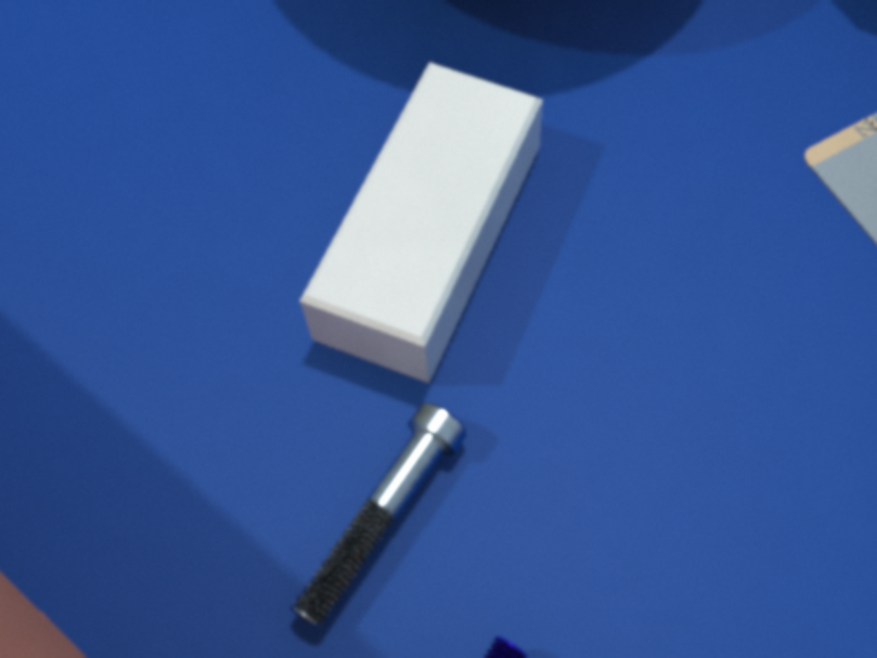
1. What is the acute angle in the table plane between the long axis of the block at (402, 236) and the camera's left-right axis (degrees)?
Around 67°.
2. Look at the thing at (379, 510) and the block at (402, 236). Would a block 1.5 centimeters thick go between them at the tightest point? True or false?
False.
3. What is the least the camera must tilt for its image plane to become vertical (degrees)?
Around 63°.
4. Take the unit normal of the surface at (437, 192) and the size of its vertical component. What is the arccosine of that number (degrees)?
Around 0°.
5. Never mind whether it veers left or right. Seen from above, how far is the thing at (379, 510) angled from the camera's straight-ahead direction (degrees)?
Around 38°.
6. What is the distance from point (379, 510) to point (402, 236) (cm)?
Around 6.1 centimeters.
